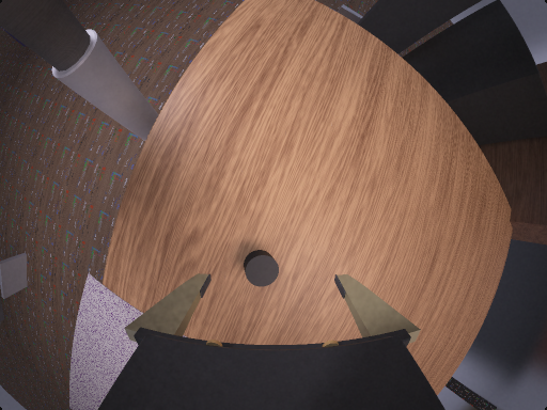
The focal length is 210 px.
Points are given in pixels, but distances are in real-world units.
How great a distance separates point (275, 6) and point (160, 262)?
0.40 meters

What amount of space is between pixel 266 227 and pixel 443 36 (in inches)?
52.84

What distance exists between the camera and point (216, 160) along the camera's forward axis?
0.23 m

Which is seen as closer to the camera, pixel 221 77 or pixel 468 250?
pixel 221 77

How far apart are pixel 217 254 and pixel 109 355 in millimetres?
258

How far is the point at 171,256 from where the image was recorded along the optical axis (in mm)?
218

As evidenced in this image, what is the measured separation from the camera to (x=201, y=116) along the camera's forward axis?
21.9cm

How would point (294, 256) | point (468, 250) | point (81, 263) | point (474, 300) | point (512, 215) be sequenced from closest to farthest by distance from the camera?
point (294, 256)
point (468, 250)
point (474, 300)
point (512, 215)
point (81, 263)

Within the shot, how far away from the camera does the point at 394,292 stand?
0.29m

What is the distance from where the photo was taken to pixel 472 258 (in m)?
0.36

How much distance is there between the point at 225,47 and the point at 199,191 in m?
0.19

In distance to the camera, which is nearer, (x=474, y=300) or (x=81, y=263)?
(x=474, y=300)

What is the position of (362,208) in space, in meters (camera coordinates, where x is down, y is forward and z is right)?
(0.005, 0.269, 0.121)

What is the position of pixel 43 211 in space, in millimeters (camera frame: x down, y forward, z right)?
(44, 771, -1474)

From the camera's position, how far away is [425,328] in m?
0.33

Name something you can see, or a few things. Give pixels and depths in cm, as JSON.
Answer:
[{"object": "cap", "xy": [261, 268], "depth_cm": 21.8}]

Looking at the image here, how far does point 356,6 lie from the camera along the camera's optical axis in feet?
3.87

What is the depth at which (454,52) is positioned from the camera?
20.95 inches
